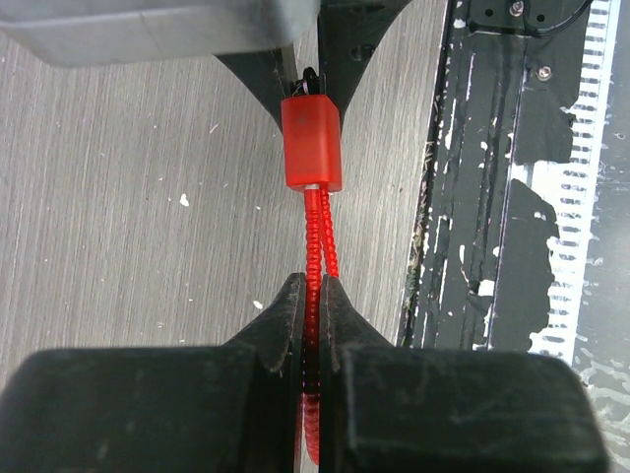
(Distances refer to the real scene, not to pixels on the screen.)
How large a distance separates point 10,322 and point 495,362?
41.0 centimetres

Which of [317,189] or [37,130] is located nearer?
[317,189]

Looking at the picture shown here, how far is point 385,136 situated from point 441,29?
10.0 centimetres

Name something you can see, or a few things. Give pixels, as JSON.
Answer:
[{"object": "red ribbed cable", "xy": [315, 232]}]

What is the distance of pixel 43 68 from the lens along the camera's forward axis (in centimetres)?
33.0

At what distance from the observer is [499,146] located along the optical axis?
1.010ft

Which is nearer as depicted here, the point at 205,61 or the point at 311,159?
the point at 311,159

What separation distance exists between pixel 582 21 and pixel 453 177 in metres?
0.161

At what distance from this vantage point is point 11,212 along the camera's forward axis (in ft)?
1.081

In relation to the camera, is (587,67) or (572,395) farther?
(587,67)

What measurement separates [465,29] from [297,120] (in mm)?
258

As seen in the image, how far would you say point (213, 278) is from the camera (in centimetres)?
31.9

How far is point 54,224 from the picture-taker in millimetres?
327

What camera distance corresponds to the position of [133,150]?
1.065 ft

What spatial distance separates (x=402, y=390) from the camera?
0.105 feet

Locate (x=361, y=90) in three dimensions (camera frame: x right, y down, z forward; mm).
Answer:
(38, -122, 315)

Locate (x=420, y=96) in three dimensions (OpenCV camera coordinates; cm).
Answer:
(8.6, -11.6, 31.3)

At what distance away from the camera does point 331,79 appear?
137 mm
